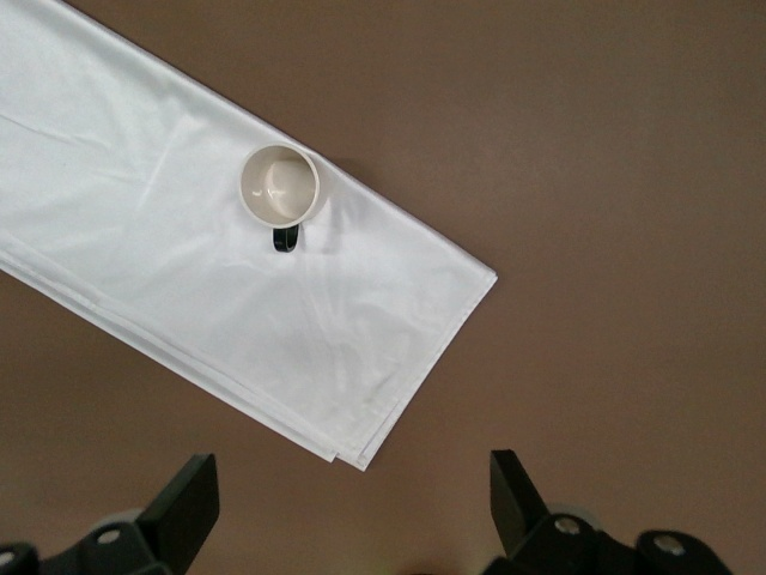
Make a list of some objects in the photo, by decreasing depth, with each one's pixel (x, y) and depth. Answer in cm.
white cloth: [120, 204]; 61.4 cm
white mug: [280, 186]; 59.9 cm

